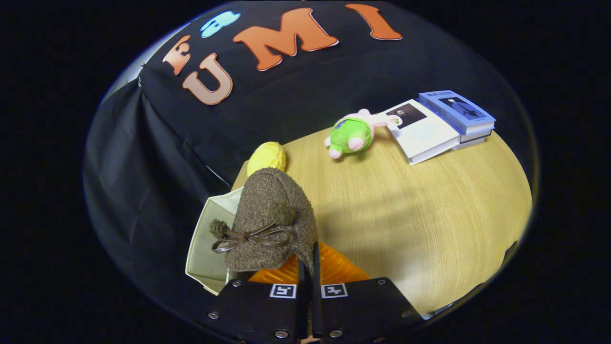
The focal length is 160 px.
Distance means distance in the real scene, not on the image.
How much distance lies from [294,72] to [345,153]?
44.4cm

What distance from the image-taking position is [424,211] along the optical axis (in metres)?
0.259

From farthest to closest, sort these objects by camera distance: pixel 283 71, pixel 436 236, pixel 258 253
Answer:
pixel 283 71, pixel 436 236, pixel 258 253

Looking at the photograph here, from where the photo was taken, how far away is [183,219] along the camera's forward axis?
681 mm

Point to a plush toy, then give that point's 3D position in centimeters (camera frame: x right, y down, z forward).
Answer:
[353,134], at (11.0, -12.7, 37.5)

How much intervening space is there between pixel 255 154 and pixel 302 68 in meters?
0.448

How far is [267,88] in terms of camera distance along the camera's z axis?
0.568 m

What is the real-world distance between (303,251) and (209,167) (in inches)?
44.05

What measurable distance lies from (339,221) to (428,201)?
21.5 centimetres

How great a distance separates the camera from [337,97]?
0.583m

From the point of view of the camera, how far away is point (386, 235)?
0.892 feet

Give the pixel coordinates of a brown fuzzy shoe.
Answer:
(272, 220)

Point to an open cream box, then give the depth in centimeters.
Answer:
(205, 248), 30.0 centimeters

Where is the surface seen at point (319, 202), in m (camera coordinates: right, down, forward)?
(0.025, 0.075, 0.416)

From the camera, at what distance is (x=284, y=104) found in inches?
24.93

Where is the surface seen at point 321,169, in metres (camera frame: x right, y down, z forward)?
(0.035, -0.031, 0.500)

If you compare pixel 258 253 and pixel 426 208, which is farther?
pixel 426 208

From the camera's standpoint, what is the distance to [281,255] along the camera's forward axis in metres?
0.102

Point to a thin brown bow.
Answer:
(250, 237)

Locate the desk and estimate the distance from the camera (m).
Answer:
(429,210), 0.253 m

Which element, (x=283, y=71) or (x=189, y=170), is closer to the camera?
(x=283, y=71)

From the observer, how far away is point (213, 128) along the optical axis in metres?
0.750
